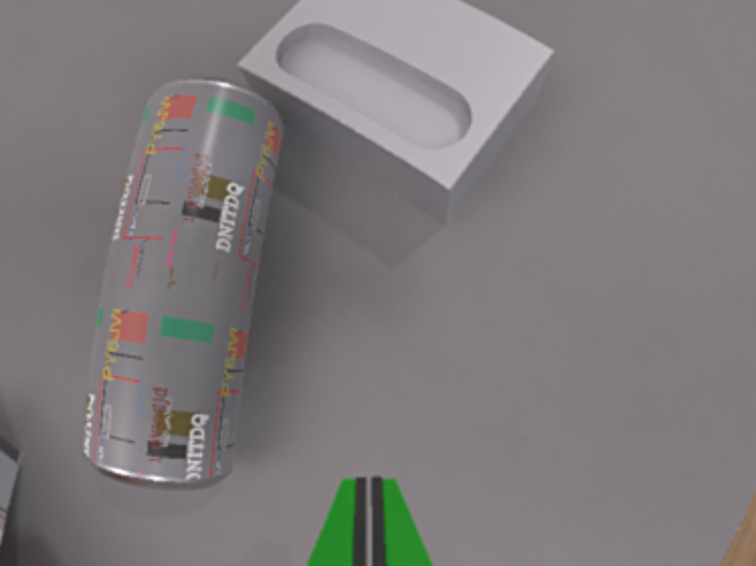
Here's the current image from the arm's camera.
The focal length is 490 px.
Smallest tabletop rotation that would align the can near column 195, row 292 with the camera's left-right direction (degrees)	83
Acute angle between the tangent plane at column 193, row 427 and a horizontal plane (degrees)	51
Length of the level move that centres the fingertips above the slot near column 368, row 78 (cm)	12.2
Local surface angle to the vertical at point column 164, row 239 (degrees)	76
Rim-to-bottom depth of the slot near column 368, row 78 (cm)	0.7
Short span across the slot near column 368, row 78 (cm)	2.6
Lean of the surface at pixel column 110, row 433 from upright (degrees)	83
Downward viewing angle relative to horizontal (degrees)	78
